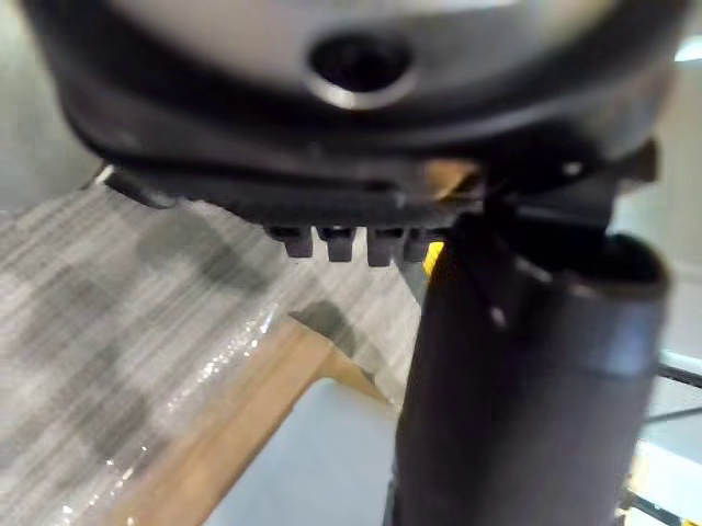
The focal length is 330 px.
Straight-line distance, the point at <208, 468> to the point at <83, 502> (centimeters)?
27.6 cm
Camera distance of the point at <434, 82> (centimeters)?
4.5 cm
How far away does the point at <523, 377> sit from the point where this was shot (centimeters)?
4.7 cm
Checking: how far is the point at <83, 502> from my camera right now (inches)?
23.6 in
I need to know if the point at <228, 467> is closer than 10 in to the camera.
No
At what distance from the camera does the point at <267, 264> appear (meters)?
0.737 m
